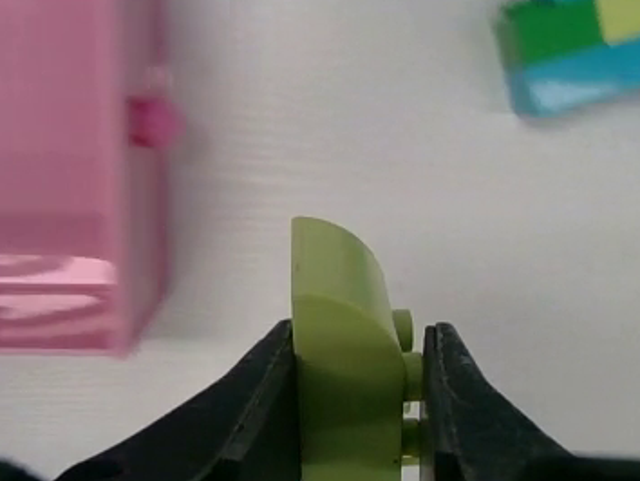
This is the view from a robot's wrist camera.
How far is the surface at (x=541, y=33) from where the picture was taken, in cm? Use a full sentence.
Relative to the camera, the surface at (x=541, y=33) sits at a depth of 25 centimeters.
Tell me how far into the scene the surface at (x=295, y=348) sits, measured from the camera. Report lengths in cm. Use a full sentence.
The camera is separated from the surface at (x=295, y=348) by 13 centimeters.
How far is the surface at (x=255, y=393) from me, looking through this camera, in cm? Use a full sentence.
In this image, the depth of the surface at (x=255, y=393) is roughly 10 centimeters.
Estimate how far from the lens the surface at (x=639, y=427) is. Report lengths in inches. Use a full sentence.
The estimated depth of the surface at (x=639, y=427) from the camera is 13 inches.
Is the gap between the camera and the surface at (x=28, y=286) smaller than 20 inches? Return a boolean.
True
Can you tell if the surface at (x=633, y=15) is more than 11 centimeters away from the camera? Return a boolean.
True
